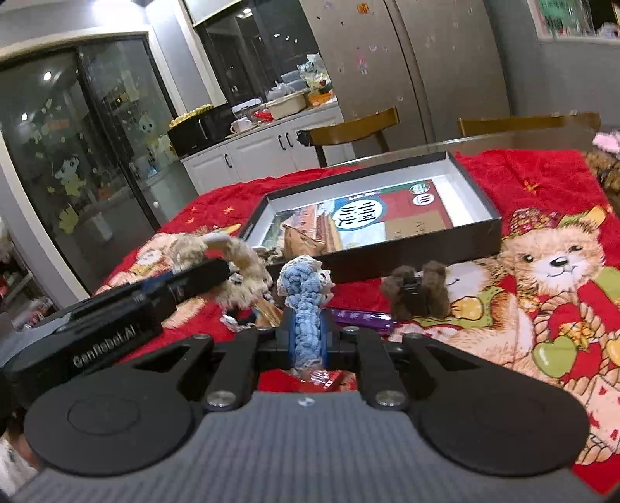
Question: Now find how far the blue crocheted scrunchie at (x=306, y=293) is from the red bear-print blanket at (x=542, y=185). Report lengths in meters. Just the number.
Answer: 0.369

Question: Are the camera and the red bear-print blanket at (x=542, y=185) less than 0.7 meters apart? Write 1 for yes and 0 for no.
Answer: 1

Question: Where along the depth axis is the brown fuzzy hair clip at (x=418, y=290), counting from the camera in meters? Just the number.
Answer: 0.218

